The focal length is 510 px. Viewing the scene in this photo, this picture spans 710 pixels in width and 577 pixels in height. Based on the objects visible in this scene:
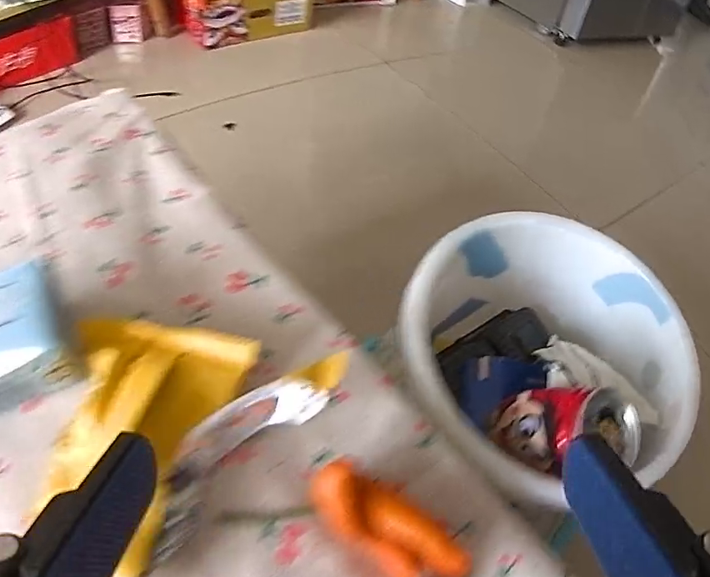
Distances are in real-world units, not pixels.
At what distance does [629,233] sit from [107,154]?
83.5cm

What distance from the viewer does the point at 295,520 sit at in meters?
0.18

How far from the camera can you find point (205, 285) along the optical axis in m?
0.24

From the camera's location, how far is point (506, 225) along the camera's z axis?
31.3 cm

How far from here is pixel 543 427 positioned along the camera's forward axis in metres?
0.23

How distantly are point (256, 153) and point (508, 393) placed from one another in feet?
2.06

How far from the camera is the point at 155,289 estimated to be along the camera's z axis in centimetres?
23.7

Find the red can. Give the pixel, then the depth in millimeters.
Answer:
[563, 420], 225 millimeters

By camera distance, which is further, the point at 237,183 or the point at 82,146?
the point at 237,183

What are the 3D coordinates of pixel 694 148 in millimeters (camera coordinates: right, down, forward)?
(888, -370, 1095)

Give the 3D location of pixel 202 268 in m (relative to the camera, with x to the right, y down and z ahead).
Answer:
(-0.077, -0.010, 0.252)

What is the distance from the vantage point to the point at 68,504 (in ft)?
0.24

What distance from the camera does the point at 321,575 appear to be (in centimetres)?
16.7

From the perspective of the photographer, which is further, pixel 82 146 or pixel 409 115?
pixel 409 115

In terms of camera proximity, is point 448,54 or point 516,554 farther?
point 448,54

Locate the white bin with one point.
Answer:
[672, 324]

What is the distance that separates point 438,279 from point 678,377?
16.4cm

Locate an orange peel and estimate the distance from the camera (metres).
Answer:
(388,529), 0.170 metres

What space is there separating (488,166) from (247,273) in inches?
27.93

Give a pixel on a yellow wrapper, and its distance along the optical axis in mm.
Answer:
(147,374), 186 mm

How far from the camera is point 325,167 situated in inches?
31.48
